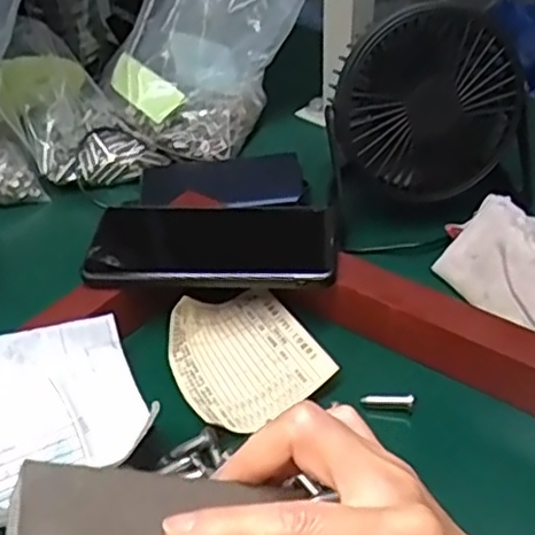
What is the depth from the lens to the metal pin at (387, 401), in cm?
41.4
